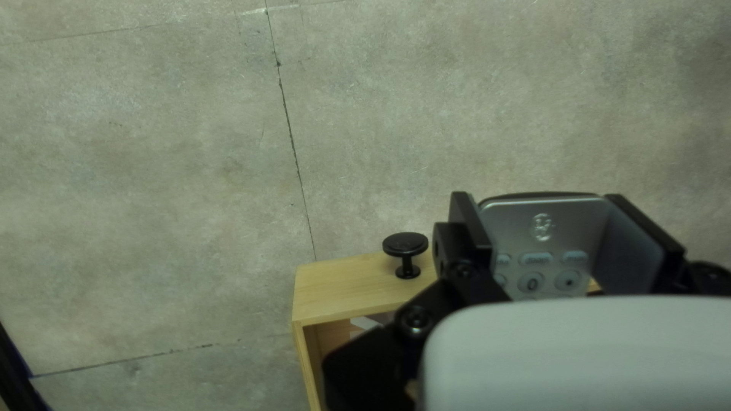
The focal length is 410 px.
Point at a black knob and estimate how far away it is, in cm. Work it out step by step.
Location: (406, 254)
Edges: (405, 232), (405, 279)
Span in the image = 279 − 232 = 47 px
Actual span ≈ 3.1 cm
Depth = focal length × actual span ÷ span in the image = 410 × 3.1 ÷ 47 = 27.0 cm
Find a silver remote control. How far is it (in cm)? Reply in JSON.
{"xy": [542, 228], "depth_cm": 15.6}
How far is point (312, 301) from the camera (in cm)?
26.4
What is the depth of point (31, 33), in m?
0.31
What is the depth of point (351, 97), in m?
0.35
